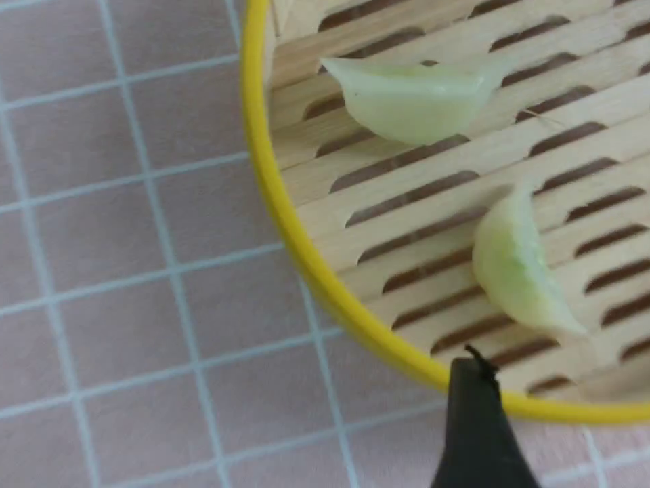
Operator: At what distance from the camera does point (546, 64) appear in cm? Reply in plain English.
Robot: The distance from the camera to point (546, 64) is 21.5 cm.
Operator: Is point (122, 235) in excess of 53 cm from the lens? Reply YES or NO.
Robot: NO.
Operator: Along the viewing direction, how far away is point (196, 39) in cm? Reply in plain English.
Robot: From where the picture was taken, point (196, 39) is about 24.5 cm away.
